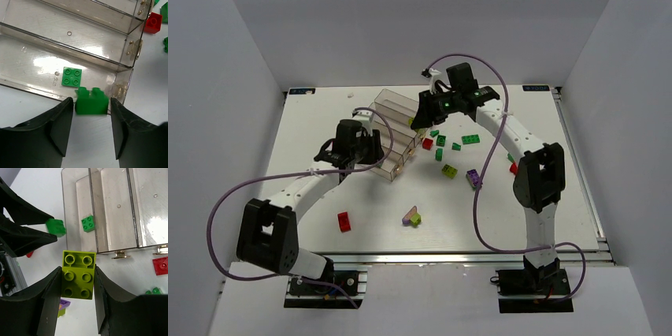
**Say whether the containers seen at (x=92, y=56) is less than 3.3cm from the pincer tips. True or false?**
false

